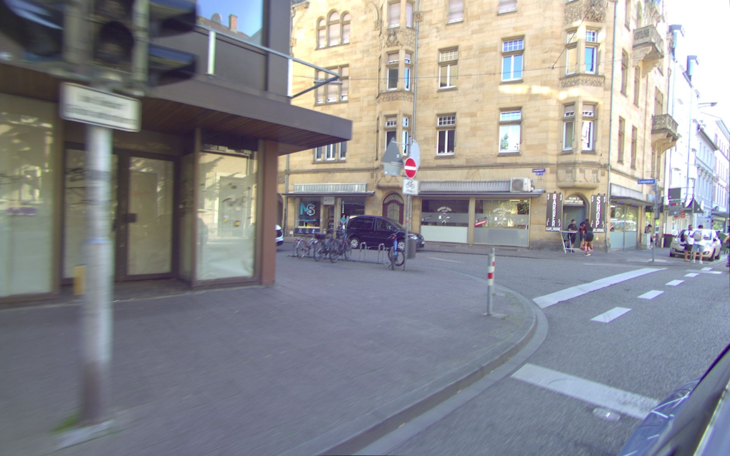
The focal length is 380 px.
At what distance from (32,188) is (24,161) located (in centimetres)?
36

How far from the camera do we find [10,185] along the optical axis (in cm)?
504

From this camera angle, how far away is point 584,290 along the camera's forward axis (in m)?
8.55

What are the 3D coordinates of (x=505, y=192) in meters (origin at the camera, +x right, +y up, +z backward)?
(7.86, 1.60, -20.38)

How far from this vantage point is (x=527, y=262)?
47.8 feet

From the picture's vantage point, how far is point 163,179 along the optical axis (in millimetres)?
7103

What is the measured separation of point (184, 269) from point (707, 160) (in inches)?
2241

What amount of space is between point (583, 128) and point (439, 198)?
10.2 metres

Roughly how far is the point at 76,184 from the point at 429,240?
1903 centimetres

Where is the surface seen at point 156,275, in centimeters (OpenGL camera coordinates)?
(-380, -93, -705)

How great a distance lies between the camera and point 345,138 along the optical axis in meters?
7.20

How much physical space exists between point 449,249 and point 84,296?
55.3 feet

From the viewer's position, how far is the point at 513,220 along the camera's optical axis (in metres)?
21.0

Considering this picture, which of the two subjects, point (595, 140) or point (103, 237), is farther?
point (595, 140)

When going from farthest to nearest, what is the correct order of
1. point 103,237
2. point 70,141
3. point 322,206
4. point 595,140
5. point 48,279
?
point 322,206 > point 595,140 > point 103,237 > point 70,141 > point 48,279

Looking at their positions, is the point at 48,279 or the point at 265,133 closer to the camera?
the point at 48,279

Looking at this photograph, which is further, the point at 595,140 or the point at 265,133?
the point at 595,140

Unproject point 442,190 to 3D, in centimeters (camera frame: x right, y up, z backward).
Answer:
(469, 180, -2154)

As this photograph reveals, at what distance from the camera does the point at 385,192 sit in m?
24.2

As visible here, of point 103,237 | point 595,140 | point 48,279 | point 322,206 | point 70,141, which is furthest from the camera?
point 322,206

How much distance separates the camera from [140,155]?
6.83 metres

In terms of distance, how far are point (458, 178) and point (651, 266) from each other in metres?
10.4

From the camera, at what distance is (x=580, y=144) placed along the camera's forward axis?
64.1 feet
